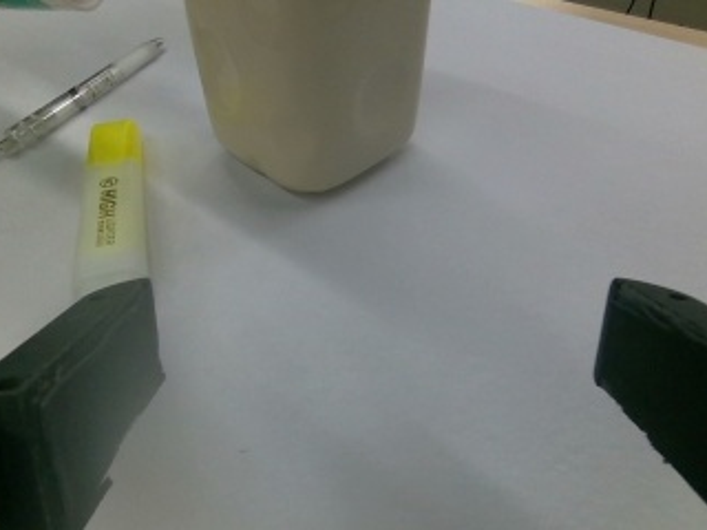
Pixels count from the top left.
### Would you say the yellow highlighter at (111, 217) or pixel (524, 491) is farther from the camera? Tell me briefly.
Farther: the yellow highlighter at (111, 217)

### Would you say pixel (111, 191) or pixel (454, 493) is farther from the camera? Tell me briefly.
Farther: pixel (111, 191)

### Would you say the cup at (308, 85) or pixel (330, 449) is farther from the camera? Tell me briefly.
Farther: the cup at (308, 85)

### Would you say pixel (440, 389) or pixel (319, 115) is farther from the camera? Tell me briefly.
Farther: pixel (319, 115)

